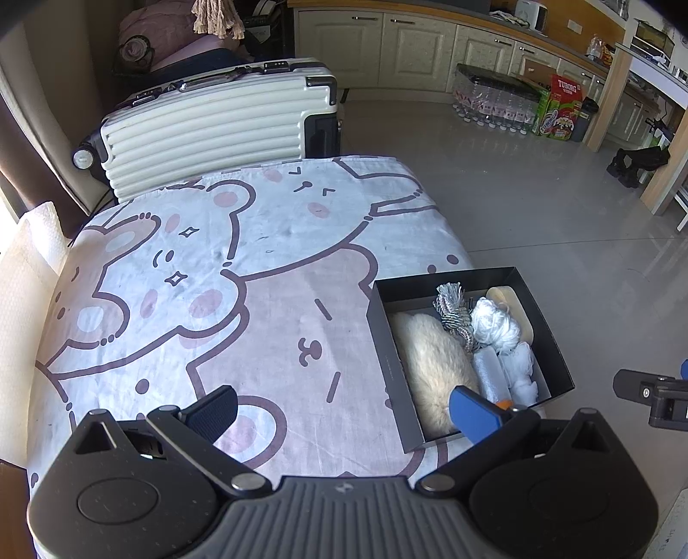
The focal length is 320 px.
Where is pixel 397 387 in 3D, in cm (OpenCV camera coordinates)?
(5.3, 7.2, 30.1)

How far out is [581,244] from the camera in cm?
76.5

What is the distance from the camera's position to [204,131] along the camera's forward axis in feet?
1.580

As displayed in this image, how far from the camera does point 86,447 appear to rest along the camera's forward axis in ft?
0.210

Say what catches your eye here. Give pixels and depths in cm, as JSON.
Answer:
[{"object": "bear-print sheet", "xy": [207, 275], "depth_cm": 42.5}]

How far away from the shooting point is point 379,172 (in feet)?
1.878

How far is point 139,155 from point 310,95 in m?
0.342

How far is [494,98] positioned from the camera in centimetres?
103.4

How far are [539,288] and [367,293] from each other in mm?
501

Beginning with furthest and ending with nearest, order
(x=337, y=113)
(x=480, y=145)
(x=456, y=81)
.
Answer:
(x=456, y=81)
(x=480, y=145)
(x=337, y=113)

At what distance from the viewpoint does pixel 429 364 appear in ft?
0.934

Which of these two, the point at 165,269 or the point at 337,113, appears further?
the point at 337,113

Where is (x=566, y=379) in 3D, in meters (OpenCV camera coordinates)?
(0.252, 0.075, 0.292)

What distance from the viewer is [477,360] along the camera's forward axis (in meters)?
0.326

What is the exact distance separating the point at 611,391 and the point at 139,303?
3.038 ft

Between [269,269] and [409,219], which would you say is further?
[409,219]

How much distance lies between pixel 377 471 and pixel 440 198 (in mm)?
747

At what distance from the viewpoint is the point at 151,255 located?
0.450 meters
